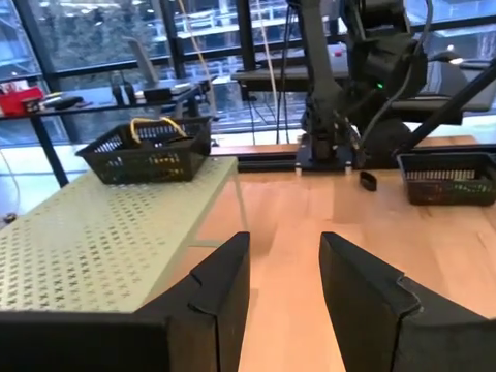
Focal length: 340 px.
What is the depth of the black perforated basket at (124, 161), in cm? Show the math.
Physical span ≈ 15.9 cm
Opposite edges: (83, 157), (210, 147)
Span in pixels = √((210 − 83)² + (157 − 147)²) = 127 px
Depth = focal length × physical span ÷ span in pixels = 340 × 15.9 ÷ 127 = 42.6 cm
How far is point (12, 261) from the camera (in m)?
0.316
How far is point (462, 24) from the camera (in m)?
2.916
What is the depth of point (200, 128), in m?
0.466
